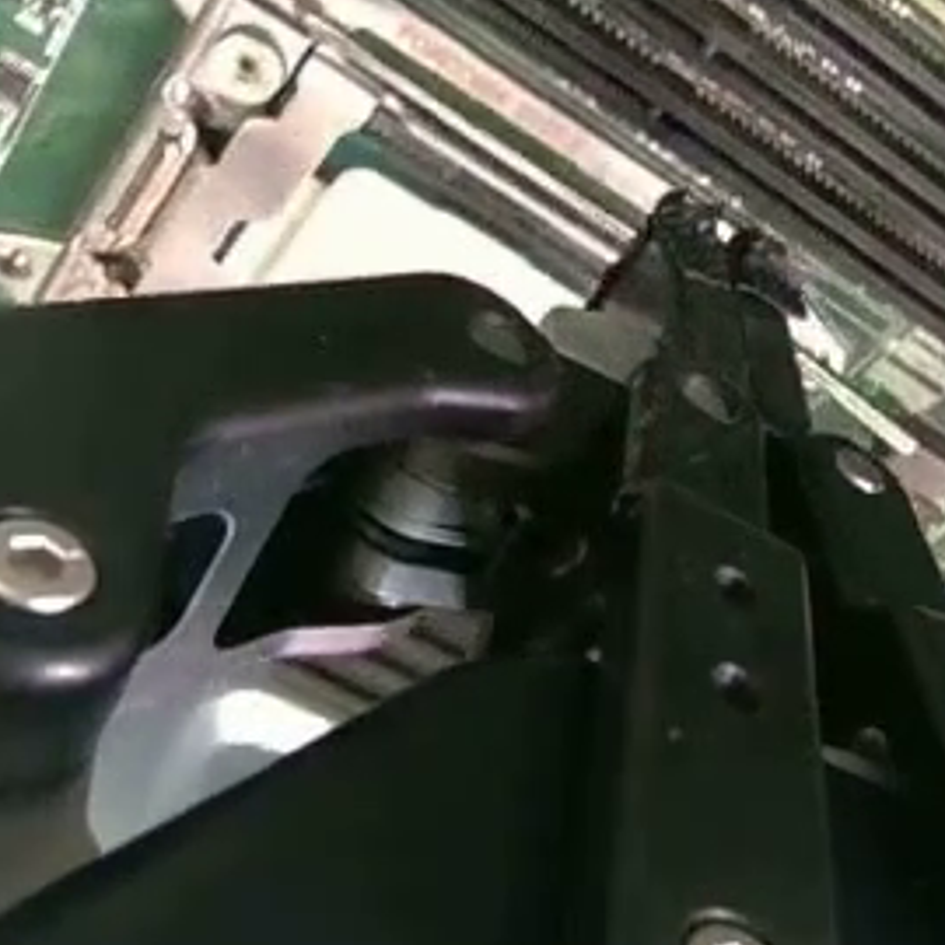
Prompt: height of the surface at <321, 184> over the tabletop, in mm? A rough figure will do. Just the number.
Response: 0

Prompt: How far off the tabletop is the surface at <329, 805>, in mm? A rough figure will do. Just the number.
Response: 107

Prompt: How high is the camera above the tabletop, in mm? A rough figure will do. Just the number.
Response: 151

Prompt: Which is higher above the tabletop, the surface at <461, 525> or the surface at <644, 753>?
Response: surface at <644, 753>

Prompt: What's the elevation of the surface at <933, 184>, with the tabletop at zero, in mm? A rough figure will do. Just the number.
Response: 0

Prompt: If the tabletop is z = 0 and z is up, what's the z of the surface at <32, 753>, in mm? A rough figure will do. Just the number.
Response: 106

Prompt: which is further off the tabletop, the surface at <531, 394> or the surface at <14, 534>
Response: surface at <14, 534>

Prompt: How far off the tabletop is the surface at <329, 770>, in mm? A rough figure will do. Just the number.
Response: 104

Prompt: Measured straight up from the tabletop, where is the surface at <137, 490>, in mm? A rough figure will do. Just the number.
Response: 92

